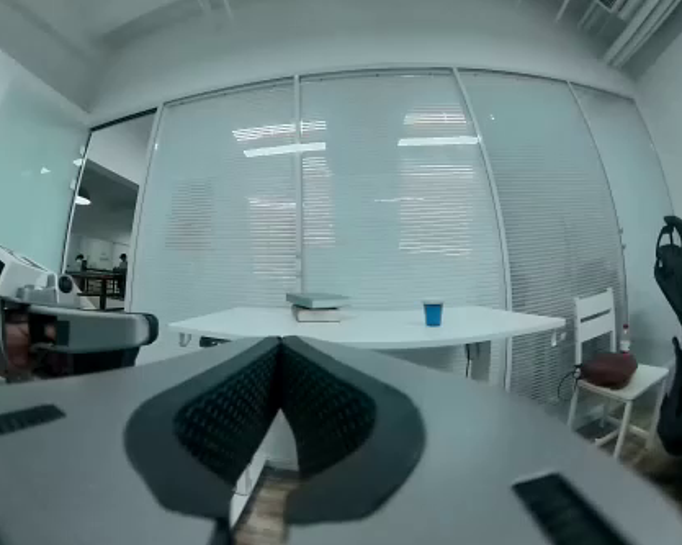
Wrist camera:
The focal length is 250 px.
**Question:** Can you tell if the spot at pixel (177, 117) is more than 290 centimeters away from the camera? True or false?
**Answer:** False.

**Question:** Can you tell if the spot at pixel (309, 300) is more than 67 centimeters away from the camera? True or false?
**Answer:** True.

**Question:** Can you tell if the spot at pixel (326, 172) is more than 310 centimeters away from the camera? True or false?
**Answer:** False.

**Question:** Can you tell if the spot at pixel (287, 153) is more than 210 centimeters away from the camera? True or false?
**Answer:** False.

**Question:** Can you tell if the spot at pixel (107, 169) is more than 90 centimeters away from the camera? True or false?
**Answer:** True.

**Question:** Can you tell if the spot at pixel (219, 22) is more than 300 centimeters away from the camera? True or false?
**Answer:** False.

